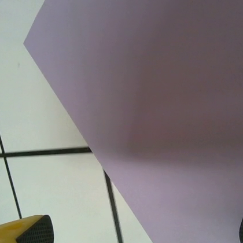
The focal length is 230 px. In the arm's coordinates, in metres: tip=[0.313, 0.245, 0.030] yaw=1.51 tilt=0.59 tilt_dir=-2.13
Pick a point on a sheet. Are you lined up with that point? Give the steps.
Sheet: pixel (206, 116)
Where the gripper would land: (168, 205)
Error right in the picture ≈ 0.017 m
Error up in the picture ≈ 0.044 m
Picture right, in the arm's axes = (cos(yaw), sin(yaw)) = (cos(1.51), sin(1.51)) = (0.061, 0.998)
Picture up, in the arm's axes = (-sin(yaw), cos(yaw)) = (-0.998, 0.061)
Move = error right * picture right + error up * picture up = 0.017 * (0.061, 0.998) + 0.044 * (-0.998, 0.061) = (-0.043, 0.020) m
Goal = tip + move = (0.313, 0.245) + (-0.043, 0.020) = (0.270, 0.265) m
Length of the move = sqrt((-0.043)^2 + 0.020^2) = 0.047 m
Lined up (within 0.02 m)? 0.047 >= 0.02, so no
